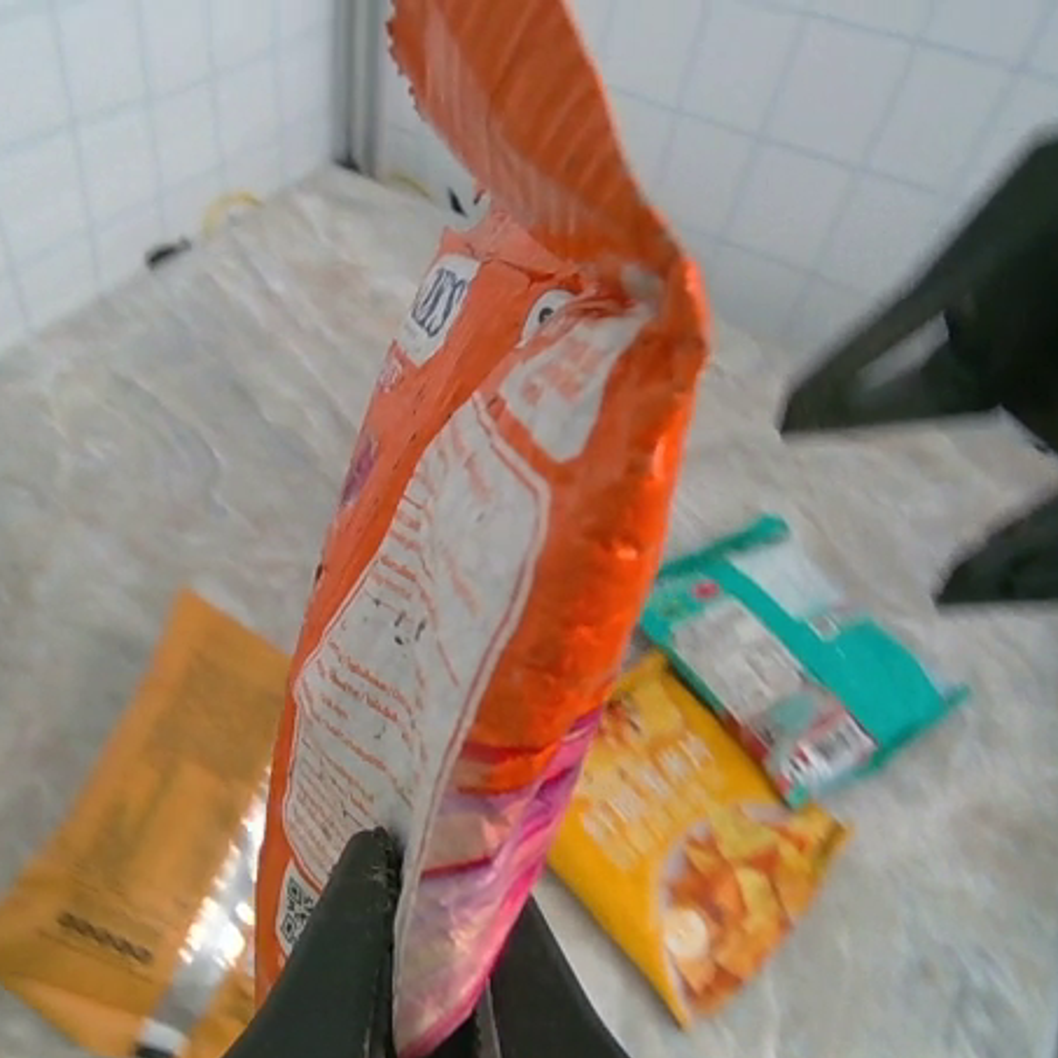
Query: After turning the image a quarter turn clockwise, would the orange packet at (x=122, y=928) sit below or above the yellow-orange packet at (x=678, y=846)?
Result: above
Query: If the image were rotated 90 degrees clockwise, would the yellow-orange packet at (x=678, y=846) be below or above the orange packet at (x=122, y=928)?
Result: below
